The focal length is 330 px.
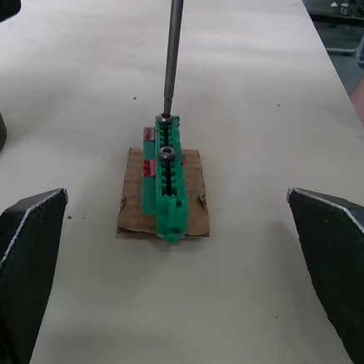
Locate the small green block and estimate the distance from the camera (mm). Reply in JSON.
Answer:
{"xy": [169, 175], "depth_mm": 98}

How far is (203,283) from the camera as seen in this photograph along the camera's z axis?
3.65 inches

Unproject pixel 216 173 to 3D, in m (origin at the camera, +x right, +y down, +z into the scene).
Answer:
(0.012, -0.003, 0.121)

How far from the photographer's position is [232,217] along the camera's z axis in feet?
0.357

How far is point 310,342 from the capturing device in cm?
8.4

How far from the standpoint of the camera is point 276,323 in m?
0.087

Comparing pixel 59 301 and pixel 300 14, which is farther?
pixel 300 14

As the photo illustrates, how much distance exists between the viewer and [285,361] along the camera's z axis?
81 mm

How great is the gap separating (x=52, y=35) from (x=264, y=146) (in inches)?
5.57

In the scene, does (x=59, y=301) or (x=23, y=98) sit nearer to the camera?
(x=59, y=301)

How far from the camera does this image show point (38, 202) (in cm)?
7.8

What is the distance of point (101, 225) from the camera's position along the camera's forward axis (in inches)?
4.01

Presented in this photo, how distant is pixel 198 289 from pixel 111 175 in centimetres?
5.0

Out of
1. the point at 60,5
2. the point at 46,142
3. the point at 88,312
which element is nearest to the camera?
the point at 88,312

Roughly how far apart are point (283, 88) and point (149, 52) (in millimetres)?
74

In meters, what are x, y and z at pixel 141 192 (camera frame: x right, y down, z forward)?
(-0.013, 0.003, 0.108)

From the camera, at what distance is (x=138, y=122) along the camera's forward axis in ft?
0.452
